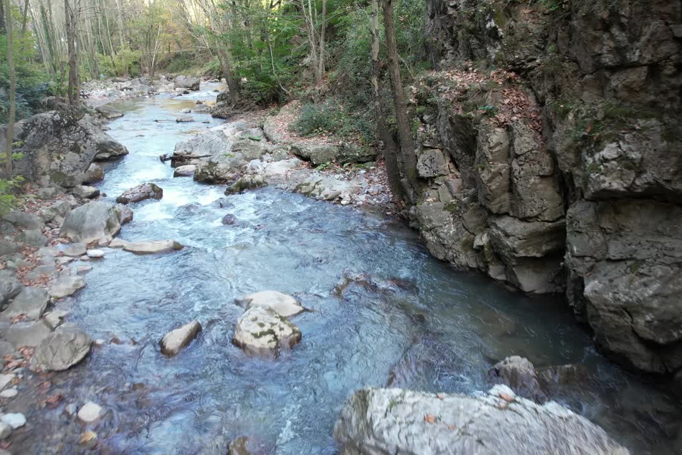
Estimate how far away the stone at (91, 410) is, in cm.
524.6
